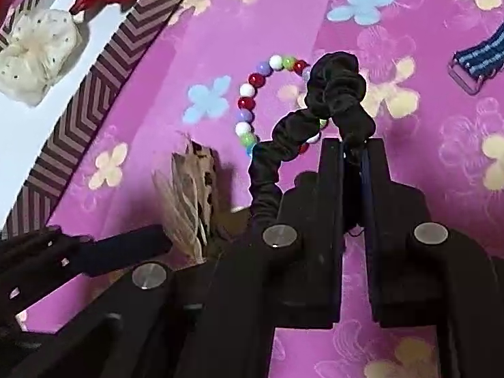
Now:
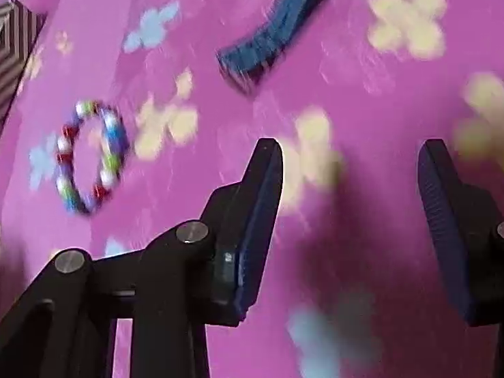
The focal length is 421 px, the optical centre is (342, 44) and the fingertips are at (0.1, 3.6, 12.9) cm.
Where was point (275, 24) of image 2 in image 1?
[503, 43]
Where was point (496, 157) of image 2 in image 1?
out of view
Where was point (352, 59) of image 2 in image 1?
out of view
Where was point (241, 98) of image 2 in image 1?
[465, 95]
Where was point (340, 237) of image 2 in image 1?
out of view
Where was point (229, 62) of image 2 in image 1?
[465, 64]
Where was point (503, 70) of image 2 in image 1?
out of view
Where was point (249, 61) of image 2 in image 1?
[480, 67]
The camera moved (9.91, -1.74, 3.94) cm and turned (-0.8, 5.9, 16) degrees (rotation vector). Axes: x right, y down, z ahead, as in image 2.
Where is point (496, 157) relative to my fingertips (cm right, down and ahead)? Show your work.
Match in image 1: out of view, so can't triangulate
Depth by eye ≈ 14.5 cm
Right of the camera ≈ 5.7 cm
Down from the camera ≈ 4.2 cm
Offset = (right, down, depth) - fingertips = (5.7, 4.2, 14.5) - (0.1, 3.6, 12.9) = (5.6, 0.6, 1.6) cm
Would the fingertips close on that exact spot? no
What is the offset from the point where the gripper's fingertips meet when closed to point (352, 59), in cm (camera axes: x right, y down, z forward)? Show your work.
Match in image 1: out of view, so can't triangulate
Depth by eye ≈ 18.8 cm
Right of the camera = (x - centre x) × depth / focal length = (352 - 342) × 18.8 / 421 = 0.4 cm
Down from the camera = (y - centre y) × depth / focal length = (59 - 44) × 18.8 / 421 = 0.7 cm
Offset = (right, down, depth) - fingertips = (0.4, 0.7, 18.8) - (0.1, 3.6, 12.9) = (0.3, -2.9, 5.9) cm
Would the fingertips close on that exact spot? no
